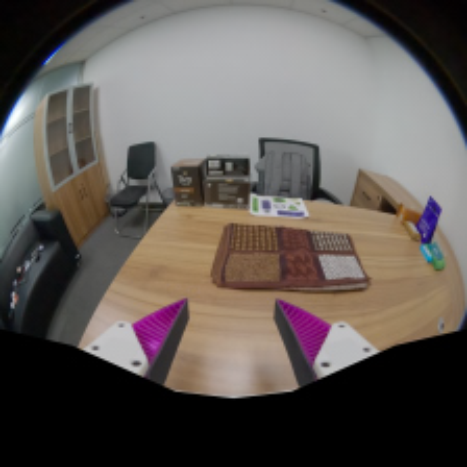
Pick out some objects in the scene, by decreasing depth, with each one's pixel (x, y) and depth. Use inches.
- black office chair: [142, 157]; 62.0 in
- wooden cabinet: [370, 192]; 40.0 in
- black office chair: [286, 167]; 38.0 in
- gray backpack: [280, 174]; 37.6 in
- white printed paper: [286, 207]; 23.4 in
- black cardboard box: [228, 192]; 21.8 in
- black cardboard box: [186, 176]; 20.9 in
- black cardboard box: [213, 165]; 20.1 in
- brown patterned cloth: [247, 255]; 15.8 in

